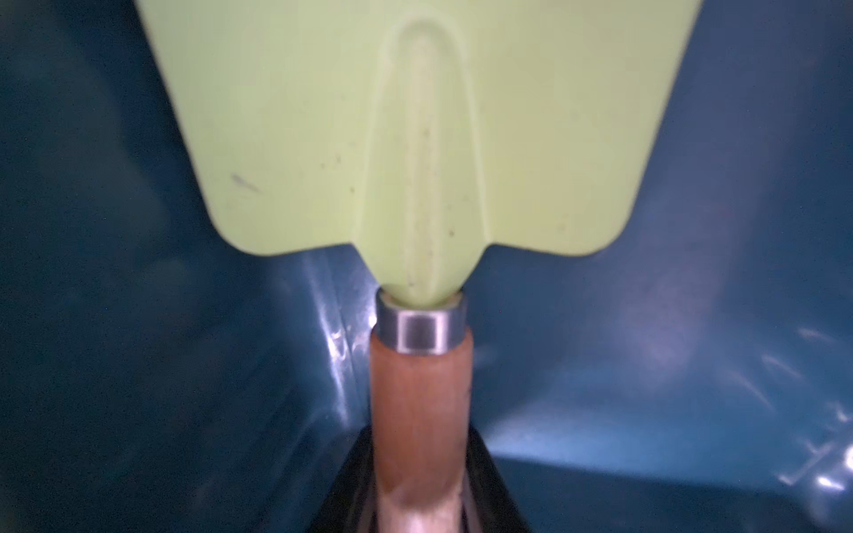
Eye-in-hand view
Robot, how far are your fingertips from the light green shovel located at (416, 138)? 0.084 metres
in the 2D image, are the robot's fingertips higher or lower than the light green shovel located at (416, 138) lower
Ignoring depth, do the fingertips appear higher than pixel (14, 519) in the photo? yes
